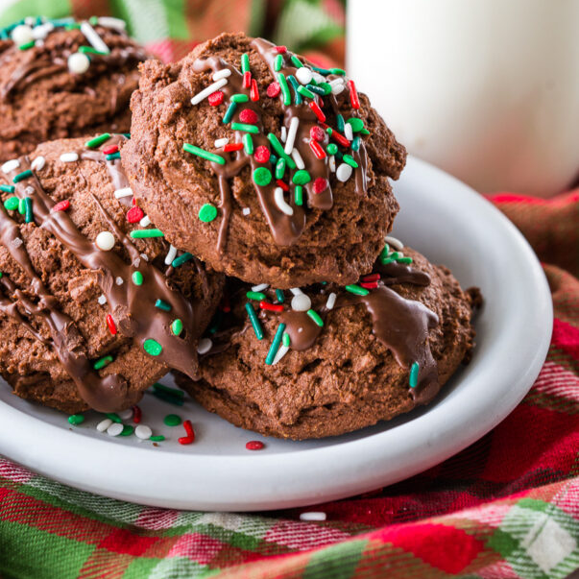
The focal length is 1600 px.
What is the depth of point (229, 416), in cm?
33.7
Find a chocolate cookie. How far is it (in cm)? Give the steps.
Location: (336, 349)
Edge pixels: (188, 391), (478, 302)
Size in pixels = √((478 - 188)² + (391 - 302)²) = 303 px
Physical size ≈ 6.2 cm
Distance = focal length · physical size / size in pixels = 1600 · 6.2 / 303 = 32.7 cm
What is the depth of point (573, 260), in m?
0.409
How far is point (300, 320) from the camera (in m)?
0.328
